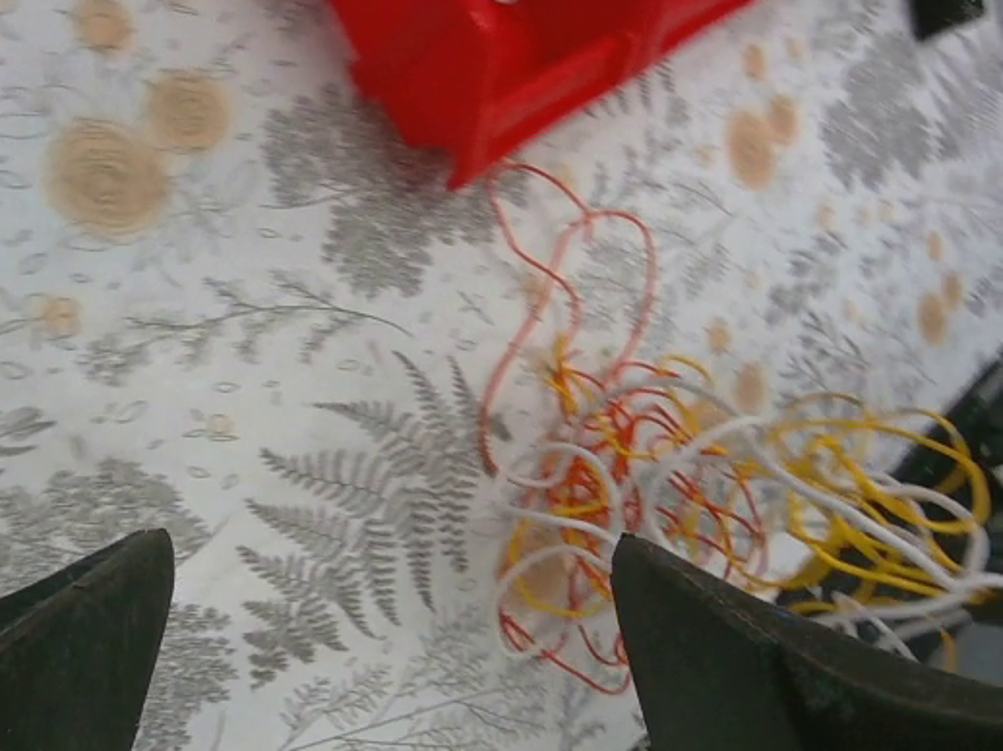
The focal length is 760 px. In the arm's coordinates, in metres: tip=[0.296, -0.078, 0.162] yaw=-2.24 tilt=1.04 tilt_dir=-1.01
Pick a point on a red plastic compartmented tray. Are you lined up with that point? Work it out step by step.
Red plastic compartmented tray: at (473, 72)
Where the gripper would land if lowered straight down: (198, 536)
Offset right in the image ≈ 0.073 m
Offset up in the image ≈ 0.162 m
Image right, in the arm's axes = (cos(yaw), sin(yaw)) = (cos(-2.24), sin(-2.24)) = (-0.620, -0.784)
Image up, in the arm's axes = (-sin(yaw), cos(yaw)) = (0.784, -0.620)
Move = offset right * image right + offset up * image up = 0.073 * (-0.620, -0.784) + 0.162 * (0.784, -0.620) = (0.082, -0.158) m
New position = tip + move = (0.296, -0.078) + (0.082, -0.158) = (0.378, -0.236) m
Length of the move = sqrt(0.082^2 + (-0.158)^2) = 0.178 m
Lined up (within 0.02 m)? 0.178 >= 0.02, so no
